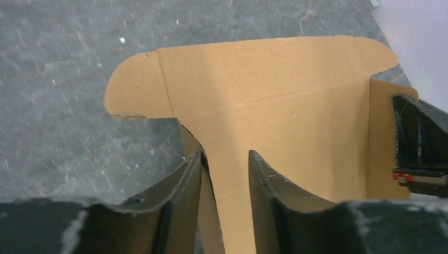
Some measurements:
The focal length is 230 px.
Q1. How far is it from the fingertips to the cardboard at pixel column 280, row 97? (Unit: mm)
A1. 111 mm.

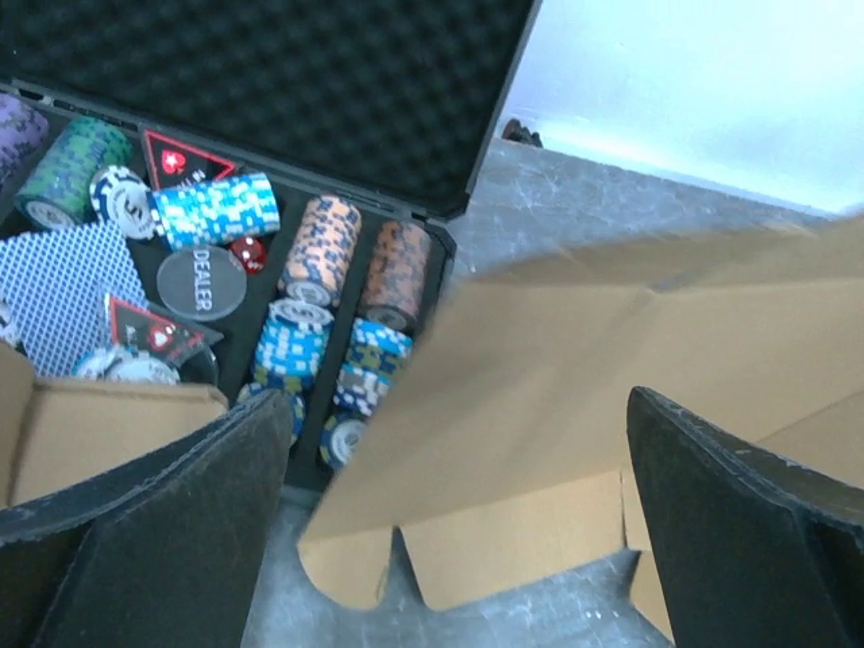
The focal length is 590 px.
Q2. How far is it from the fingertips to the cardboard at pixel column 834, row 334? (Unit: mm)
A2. 221 mm.

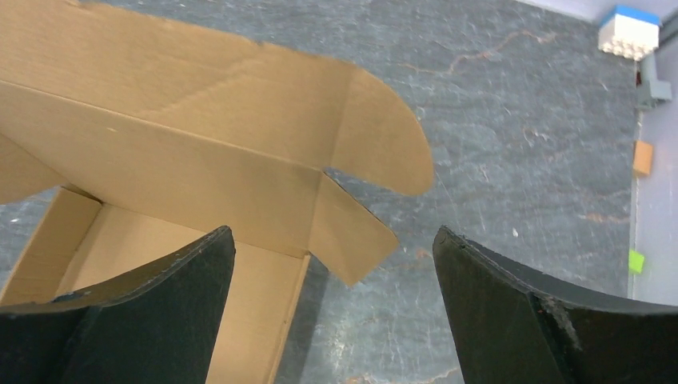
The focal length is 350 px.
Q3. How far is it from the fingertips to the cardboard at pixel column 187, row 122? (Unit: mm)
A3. 94 mm.

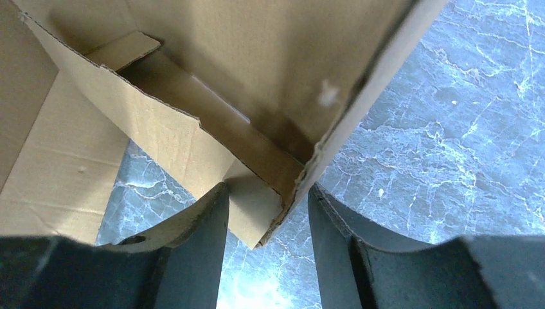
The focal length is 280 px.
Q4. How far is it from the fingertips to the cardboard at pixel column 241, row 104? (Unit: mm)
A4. 64 mm.

